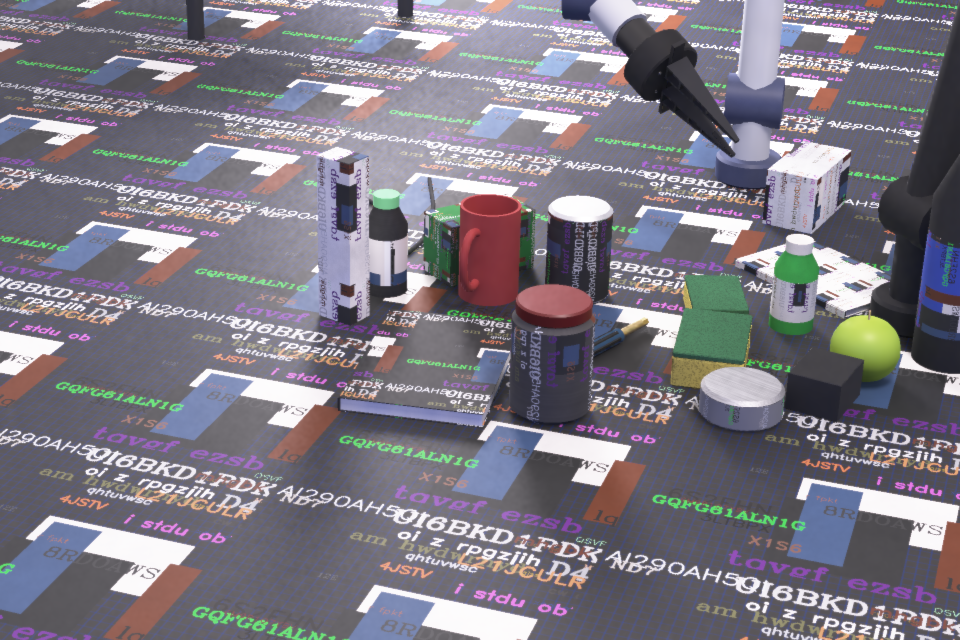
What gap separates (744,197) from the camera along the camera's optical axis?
2.390 m

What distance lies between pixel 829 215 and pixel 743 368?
0.541 meters

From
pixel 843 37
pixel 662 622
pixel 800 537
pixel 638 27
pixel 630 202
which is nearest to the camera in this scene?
pixel 662 622

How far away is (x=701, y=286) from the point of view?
2.049m

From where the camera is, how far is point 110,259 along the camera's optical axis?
7.067ft

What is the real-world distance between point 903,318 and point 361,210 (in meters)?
0.611

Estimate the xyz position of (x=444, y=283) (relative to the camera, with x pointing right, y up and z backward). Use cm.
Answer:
(-4.2, 4.3, -211.3)

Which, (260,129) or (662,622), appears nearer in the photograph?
(662,622)

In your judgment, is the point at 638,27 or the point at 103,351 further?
the point at 638,27

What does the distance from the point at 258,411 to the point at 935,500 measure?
668 millimetres

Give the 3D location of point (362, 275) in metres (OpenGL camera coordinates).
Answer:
(-0.130, 0.049, -1.996)

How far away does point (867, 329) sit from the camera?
1.878m

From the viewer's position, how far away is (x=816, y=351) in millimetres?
1878

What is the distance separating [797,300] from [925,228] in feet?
0.518

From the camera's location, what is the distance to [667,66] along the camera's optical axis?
83.35 inches

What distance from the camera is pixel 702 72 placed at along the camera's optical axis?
9.469 ft

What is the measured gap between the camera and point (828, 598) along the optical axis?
1539mm
